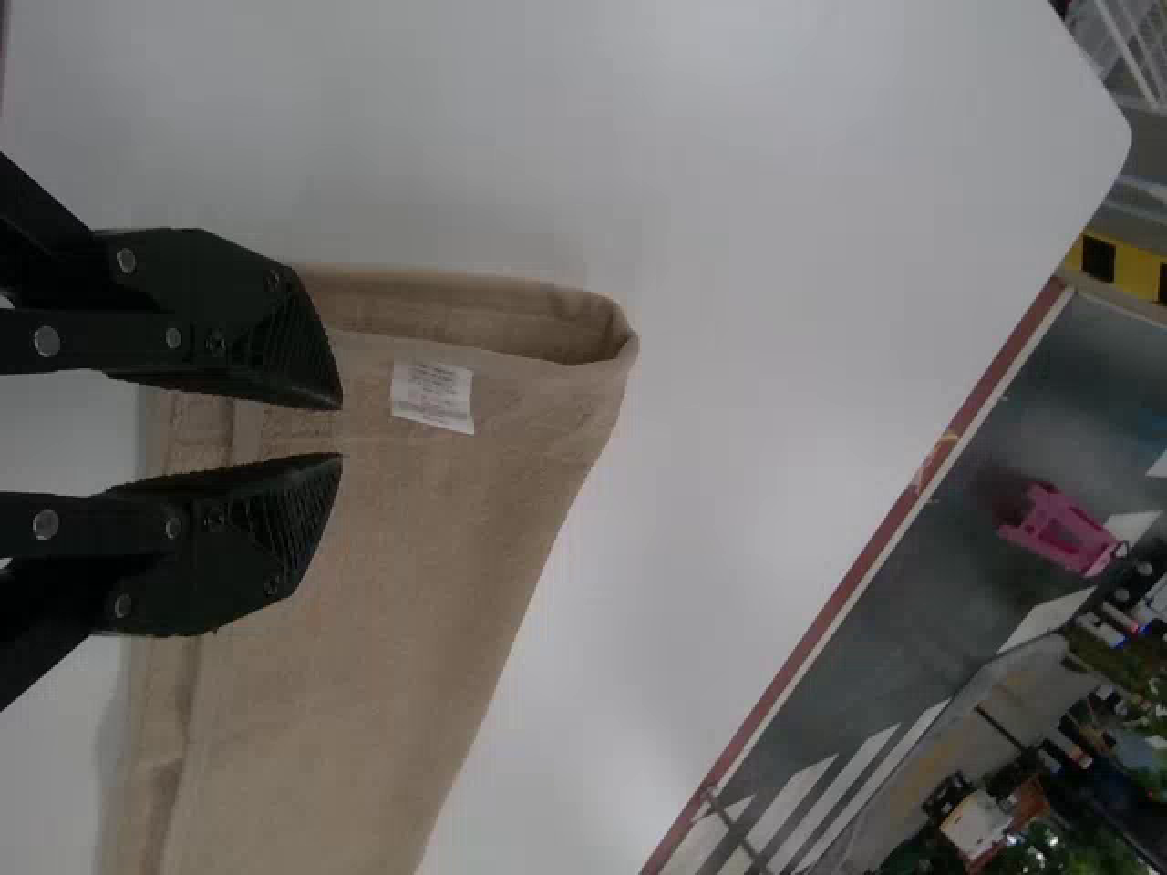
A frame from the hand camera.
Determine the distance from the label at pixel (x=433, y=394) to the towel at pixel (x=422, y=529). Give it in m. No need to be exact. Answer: 0.08 metres
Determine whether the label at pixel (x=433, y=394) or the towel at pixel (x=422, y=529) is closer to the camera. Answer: the label
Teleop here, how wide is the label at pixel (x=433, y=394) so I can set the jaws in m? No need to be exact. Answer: 0.03 metres
